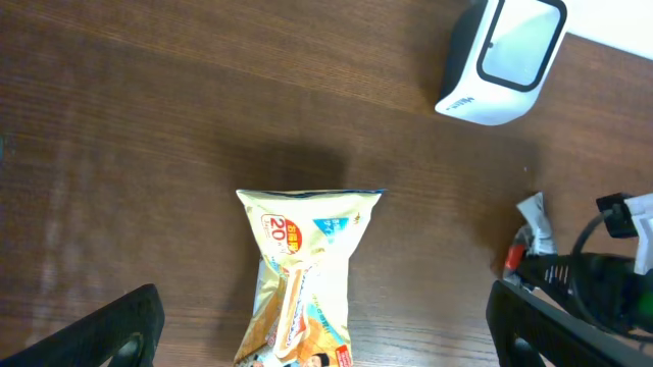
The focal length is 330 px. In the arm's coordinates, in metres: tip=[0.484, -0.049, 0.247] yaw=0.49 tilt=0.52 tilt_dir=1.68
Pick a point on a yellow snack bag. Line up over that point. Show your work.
Yellow snack bag: pixel (309, 223)
Where the gripper would land: (280, 229)
Gap right in the image: about 0.026 m
Gap up in the image: about 0.004 m
Image right, in the arm's axes = (cos(yaw), sin(yaw)) = (cos(0.49), sin(0.49)) = (0.882, 0.471)
Image up, in the arm's axes = (-sin(yaw), cos(yaw)) = (-0.471, 0.882)
Move = gap right * image right + gap up * image up = 0.026 * (0.882, 0.471) + 0.004 * (-0.471, 0.882) = (0.021, 0.016) m
Target = tip + move = (0.484, -0.049) + (0.021, 0.016) = (0.505, -0.033) m
Distance to move = sqrt(0.021^2 + 0.016^2) = 0.026 m
Already lined up (within 0.02 m)? 0.026 >= 0.02, so no
